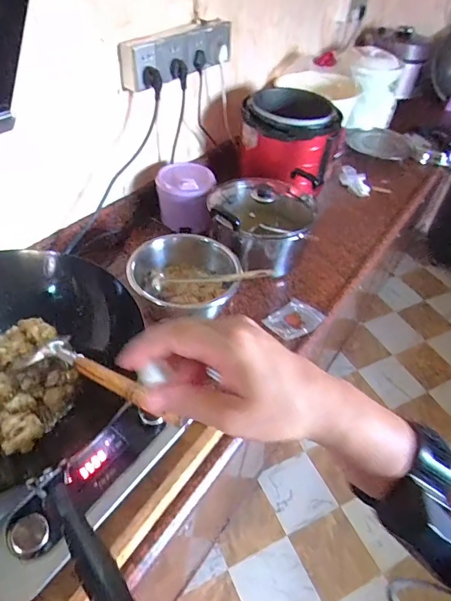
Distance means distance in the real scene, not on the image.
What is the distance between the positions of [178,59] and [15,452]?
0.873 meters

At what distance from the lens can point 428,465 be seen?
280 mm

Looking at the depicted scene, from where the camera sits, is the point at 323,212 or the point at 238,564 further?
the point at 323,212

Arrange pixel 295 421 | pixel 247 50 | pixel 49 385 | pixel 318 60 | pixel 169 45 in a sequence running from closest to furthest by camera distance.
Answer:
1. pixel 295 421
2. pixel 49 385
3. pixel 169 45
4. pixel 247 50
5. pixel 318 60

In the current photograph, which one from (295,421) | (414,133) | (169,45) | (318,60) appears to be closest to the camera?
(295,421)

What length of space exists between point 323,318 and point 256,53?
90.7 centimetres

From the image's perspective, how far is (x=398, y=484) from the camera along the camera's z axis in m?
0.271

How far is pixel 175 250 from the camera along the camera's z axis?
0.925m

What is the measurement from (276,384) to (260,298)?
721 mm

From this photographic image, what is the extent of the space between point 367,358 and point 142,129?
159.3 cm

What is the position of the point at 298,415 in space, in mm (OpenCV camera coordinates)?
(46, 73, 258)

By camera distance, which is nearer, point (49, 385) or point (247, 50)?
point (49, 385)

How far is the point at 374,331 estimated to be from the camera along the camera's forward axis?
207.5 centimetres

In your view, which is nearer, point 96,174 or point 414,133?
point 96,174

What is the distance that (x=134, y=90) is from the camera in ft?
2.969

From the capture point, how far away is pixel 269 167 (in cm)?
118.0

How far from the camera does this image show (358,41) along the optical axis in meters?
1.938

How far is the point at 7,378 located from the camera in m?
0.606

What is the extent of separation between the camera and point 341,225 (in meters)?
1.413

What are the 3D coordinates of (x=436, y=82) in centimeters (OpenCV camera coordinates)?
(105.0, -108.8, 203.3)

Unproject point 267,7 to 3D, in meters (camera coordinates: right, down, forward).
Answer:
(0.128, -0.882, 1.228)

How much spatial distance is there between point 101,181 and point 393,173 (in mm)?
1133

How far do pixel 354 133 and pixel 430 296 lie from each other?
50.62 inches
